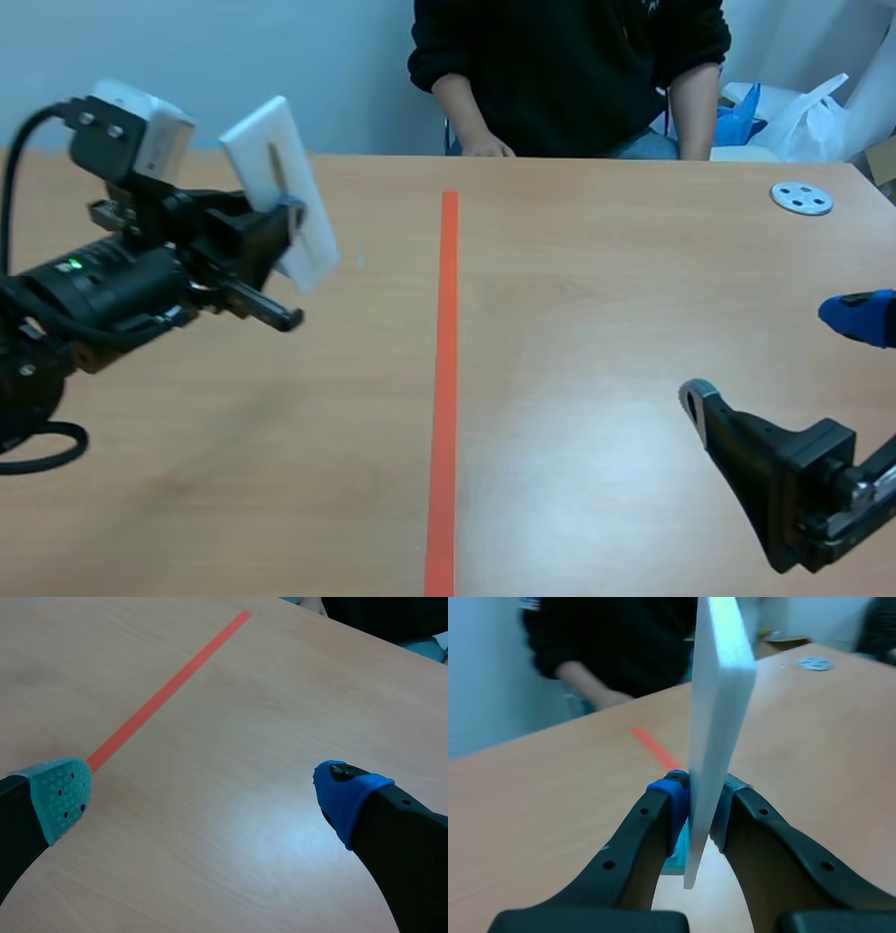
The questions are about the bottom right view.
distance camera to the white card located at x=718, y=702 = 0.055 meters
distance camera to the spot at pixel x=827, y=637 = 1.816 meters
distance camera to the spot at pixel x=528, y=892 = 0.281 meters
